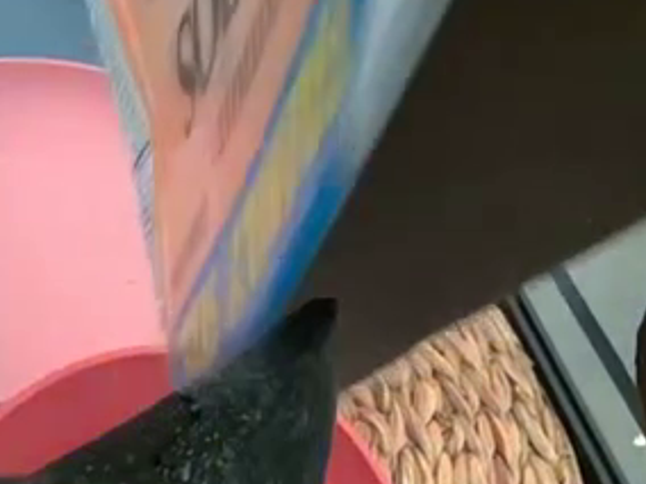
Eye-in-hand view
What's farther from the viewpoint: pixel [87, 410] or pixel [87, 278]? Pixel [87, 278].
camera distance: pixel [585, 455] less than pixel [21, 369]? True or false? False.
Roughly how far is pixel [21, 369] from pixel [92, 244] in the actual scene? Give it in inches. 2.9 inches.
